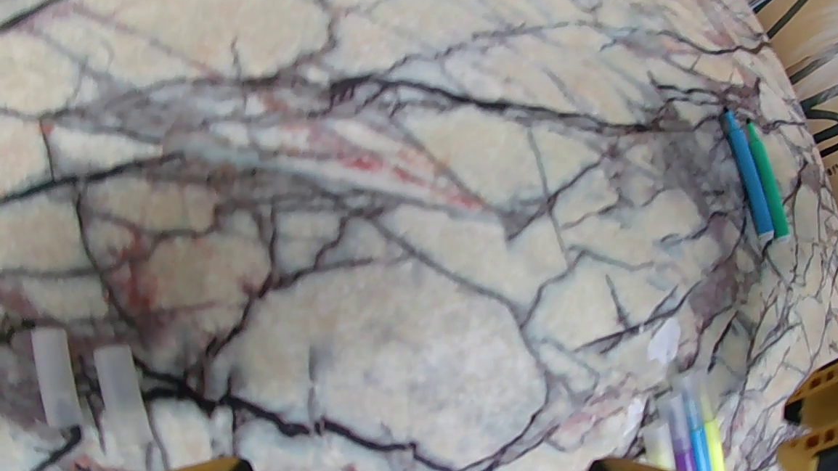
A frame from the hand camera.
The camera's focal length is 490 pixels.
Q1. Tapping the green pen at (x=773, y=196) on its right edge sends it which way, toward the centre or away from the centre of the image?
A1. toward the centre

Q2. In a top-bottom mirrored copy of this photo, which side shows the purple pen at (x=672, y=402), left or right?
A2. right

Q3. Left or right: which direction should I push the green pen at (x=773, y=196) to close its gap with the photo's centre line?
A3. left

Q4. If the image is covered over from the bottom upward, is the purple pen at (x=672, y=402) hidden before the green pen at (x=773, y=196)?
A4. yes

